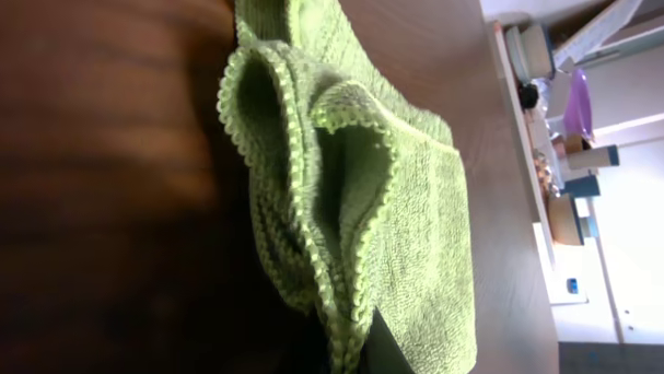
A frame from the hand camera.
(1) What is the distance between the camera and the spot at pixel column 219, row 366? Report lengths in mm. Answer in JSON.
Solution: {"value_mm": 86}
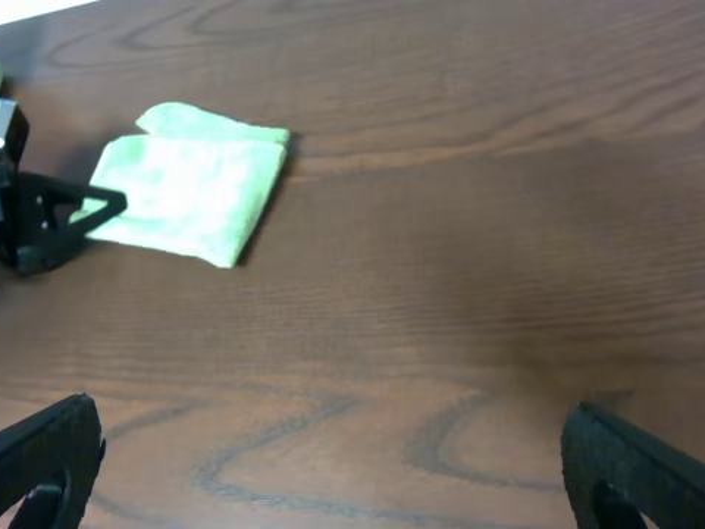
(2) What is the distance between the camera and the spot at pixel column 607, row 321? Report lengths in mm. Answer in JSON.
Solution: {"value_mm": 297}
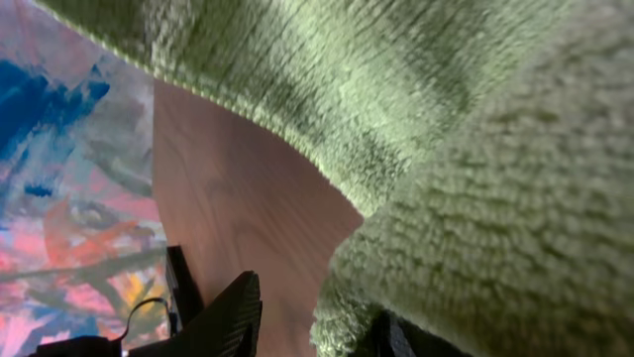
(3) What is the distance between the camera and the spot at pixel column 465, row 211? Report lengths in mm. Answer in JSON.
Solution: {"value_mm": 61}
